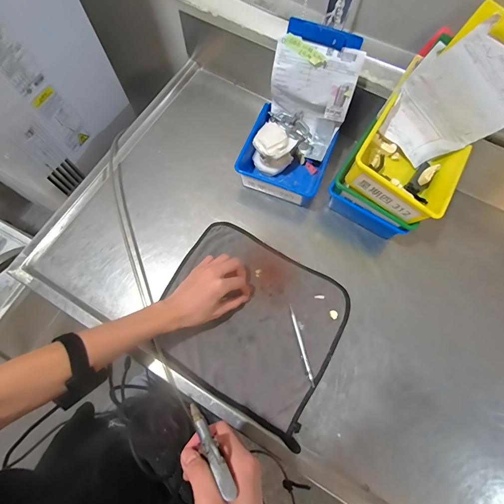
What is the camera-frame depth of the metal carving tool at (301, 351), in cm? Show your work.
Edge pixels: (290, 305), (312, 387)
Physical size across the line of sight ≈ 14.0 cm
Size in the image = sqrt((312 - 290)^2 + (387 - 305)^2) = 85 px
Focal length ≈ 310 px
Depth = focal length * physical size / size in the image = 310 * 14.0 / 85 = 51.1 cm
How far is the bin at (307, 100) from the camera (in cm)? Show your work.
Edge pixels: (330, 27), (270, 195)
Physical size across the line of sight ≈ 31.8 cm
Size in the image = sqrt((330 - 270)^2 + (195 - 27)^2) = 178 px
Depth = focal length * physical size / size in the image = 310 * 31.8 / 178 = 55.4 cm
